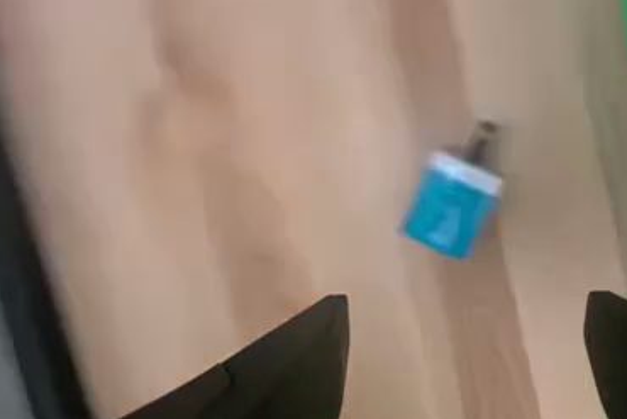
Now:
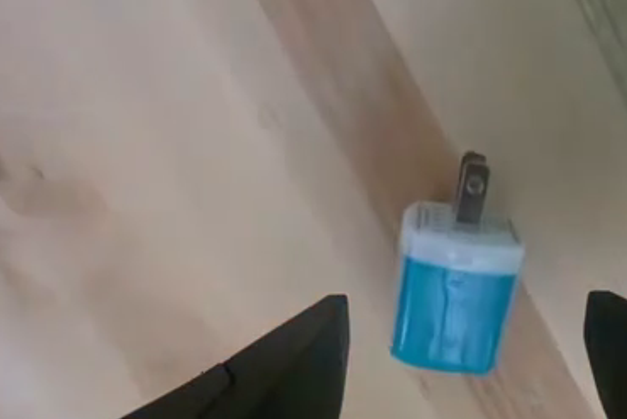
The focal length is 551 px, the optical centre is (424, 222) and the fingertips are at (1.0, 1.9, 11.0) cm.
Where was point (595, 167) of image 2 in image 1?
[565, 151]
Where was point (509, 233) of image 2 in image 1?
[497, 176]
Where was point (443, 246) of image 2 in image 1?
[453, 163]
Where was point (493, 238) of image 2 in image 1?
[487, 171]
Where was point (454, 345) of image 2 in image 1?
[444, 233]
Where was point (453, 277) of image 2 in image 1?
[453, 186]
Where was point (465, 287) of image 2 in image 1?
[459, 196]
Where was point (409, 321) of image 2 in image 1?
[418, 209]
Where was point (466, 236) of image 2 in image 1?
[469, 164]
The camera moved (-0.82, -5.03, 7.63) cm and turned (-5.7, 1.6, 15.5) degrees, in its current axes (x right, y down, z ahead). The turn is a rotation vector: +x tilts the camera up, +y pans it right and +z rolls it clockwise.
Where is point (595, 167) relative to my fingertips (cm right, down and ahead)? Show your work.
Match in image 1: (565, 151)
Lens distortion: small
Without the rotation = (565, 151) rotated by (5.7, -1.6, -15.5) degrees = (520, 62)
Parallax in y = 62 - 167 = -105 px
Pixels from centre = 62 - 222 = -160 px
Depth = (focal length * move down - pixels from centre * move ahead) / parallax = (551 * (-5.03) - (-160) * 7.63) / (-105) = (-2771.53 - (-1220.8)) / (-105) = -1550.73 / (-105) = 14.8 cm
Right of the camera = (x - centre x) * depth / focal length = (595 - 424) * 14.8 / 551 = 4.6 cm
Down from the camera = (y - centre y) * depth / focal length = (167 - 222) * 14.8 / 551 = -1.5 cm
Offset = (right, down, depth) - fingertips = (4.6, -1.5, 14.8) - (1.0, 1.9, 11.0) = (3.6, -3.4, 3.8) cm
If I closed now, would that point be between the fingertips? no
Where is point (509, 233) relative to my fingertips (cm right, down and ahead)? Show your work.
Match in image 1: (497, 176)
Lens distortion: small
Without the rotation = (497, 176) rotated by (5.7, -1.6, -15.5) degrees = (460, 105)
Parallax in y = 105 - 233 = -128 px
Pixels from centre = 105 - 222 = -117 px
Depth = (focal length * move down - pixels from centre * move ahead) / parallax = (551 * (-5.03) - (-117) * 7.63) / (-128) = (-2771.53 - (-892.71)) / (-128) = -1878.82 / (-128) = 14.7 cm
Right of the camera = (x - centre x) * depth / focal length = (509 - 424) * 14.7 / 551 = 2.3 cm
Down from the camera = (y - centre y) * depth / focal length = (233 - 222) * 14.7 / 551 = 0.3 cm
Offset = (right, down, depth) - fingertips = (2.3, 0.3, 14.7) - (1.0, 1.9, 11.0) = (1.3, -1.6, 3.7) cm
If I closed now, would that point be between the fingertips? no
